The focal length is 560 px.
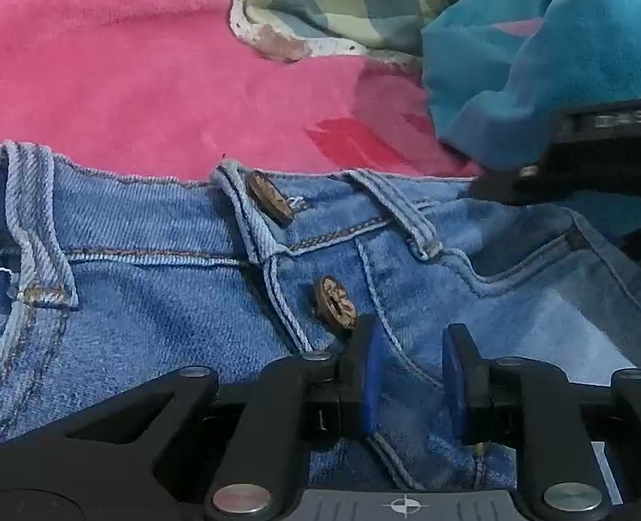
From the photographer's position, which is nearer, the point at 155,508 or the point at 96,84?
the point at 155,508

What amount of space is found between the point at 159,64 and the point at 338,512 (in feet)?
0.714

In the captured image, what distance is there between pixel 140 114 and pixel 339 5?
0.256 meters

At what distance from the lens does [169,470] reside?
0.077 m

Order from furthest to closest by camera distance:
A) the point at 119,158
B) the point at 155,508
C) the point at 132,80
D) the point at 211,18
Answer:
the point at 211,18 > the point at 132,80 > the point at 119,158 > the point at 155,508

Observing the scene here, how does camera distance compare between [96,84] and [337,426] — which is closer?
[337,426]

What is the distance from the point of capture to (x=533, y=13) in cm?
36.8

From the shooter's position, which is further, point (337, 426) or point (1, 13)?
point (1, 13)

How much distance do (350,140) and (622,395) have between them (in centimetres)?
22.6

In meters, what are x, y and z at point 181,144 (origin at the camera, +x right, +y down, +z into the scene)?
(-0.053, -0.042, 0.203)

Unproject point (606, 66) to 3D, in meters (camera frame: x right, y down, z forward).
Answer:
(0.138, -0.094, 0.235)

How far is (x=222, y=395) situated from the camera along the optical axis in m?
0.095

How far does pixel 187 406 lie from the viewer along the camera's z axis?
0.288ft

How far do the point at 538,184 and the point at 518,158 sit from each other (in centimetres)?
12.1

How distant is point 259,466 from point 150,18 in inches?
9.66

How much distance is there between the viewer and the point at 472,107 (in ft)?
1.039

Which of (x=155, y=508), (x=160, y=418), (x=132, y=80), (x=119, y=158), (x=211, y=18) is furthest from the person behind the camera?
(x=211, y=18)

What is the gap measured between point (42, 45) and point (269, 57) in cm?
14.9

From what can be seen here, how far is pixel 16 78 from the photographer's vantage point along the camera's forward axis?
0.170 m

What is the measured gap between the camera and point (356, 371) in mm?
103

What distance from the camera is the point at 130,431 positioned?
8.6cm

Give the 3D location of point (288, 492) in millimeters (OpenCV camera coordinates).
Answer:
(-5, 30, 68)

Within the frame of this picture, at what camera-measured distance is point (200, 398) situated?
0.091 meters
